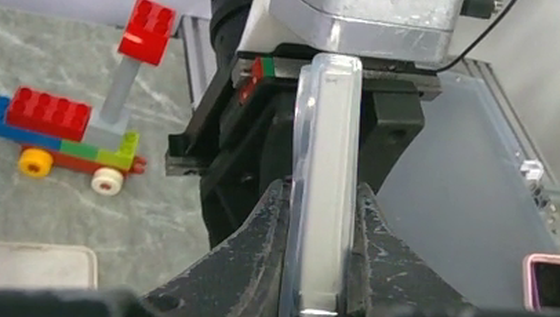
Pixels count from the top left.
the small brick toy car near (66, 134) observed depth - 559 millimeters.
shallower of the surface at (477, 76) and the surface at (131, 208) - The surface at (131, 208).
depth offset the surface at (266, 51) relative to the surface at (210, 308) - 122 millimeters.
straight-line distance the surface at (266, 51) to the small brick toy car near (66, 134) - 407 millimeters.
